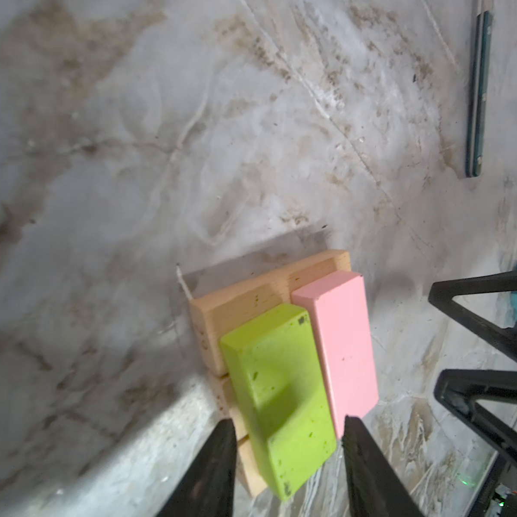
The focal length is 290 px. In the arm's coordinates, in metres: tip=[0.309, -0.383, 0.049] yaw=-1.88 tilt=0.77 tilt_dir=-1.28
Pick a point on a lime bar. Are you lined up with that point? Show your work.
Lime bar: at (277, 393)
Spot straight below the gripper: (275, 428)
Error right in the picture ≈ 0.000 m
Error up in the picture ≈ 0.012 m
Picture right, in the arm's axes = (cos(yaw), sin(yaw)) = (cos(-1.88), sin(-1.88)) = (-0.304, -0.953)
Picture up, in the arm's axes = (-sin(yaw), cos(yaw)) = (0.953, -0.304)
Move = error right × picture right + error up × picture up = 0.000 × (-0.304, -0.953) + 0.012 × (0.953, -0.304) = (0.011, -0.004) m
Goal = tip + move = (0.309, -0.383) + (0.011, -0.004) = (0.320, -0.387) m
Length of the move = √(0.011² + (-0.004)²) = 0.012 m
Lined up (within 0.02 m)? 0.012 < 0.02, so yes
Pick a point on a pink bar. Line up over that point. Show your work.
Pink bar: at (341, 345)
Spot straight below the gripper: (275, 428)
Error right in the picture ≈ 0.032 m
Error up in the picture ≈ 0.021 m
Picture right, in the arm's axes = (cos(yaw), sin(yaw)) = (cos(-1.88), sin(-1.88)) = (-0.304, -0.953)
Picture up, in the arm's axes = (-sin(yaw), cos(yaw)) = (0.953, -0.304)
Move = error right × picture right + error up × picture up = 0.032 × (-0.304, -0.953) + 0.021 × (0.953, -0.304) = (0.010, -0.037) m
Goal = tip + move = (0.309, -0.383) + (0.010, -0.037) = (0.319, -0.420) m
Length of the move = √(0.010² + (-0.037)²) = 0.038 m
Lined up before the move (within 0.02 m)? 0.038 ≥ 0.02, so no
